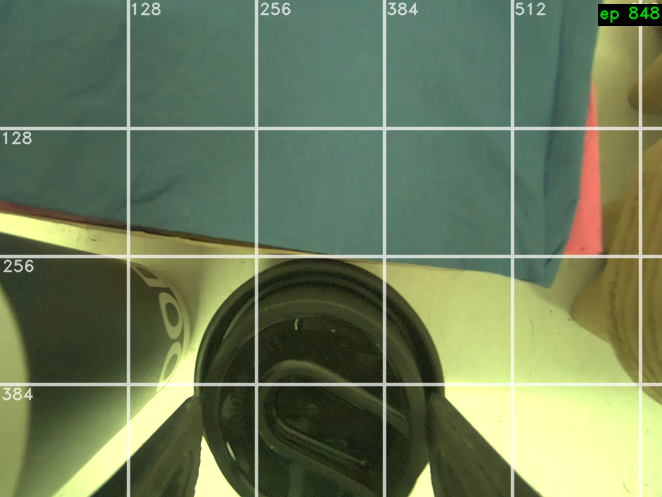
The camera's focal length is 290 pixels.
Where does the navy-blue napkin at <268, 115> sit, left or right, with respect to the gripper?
Left
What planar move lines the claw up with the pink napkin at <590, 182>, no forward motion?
Right by 3.5 in / up by 2.5 in
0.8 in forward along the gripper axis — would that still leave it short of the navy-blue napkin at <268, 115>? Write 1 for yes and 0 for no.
1
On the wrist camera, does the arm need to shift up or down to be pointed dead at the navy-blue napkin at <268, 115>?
Up
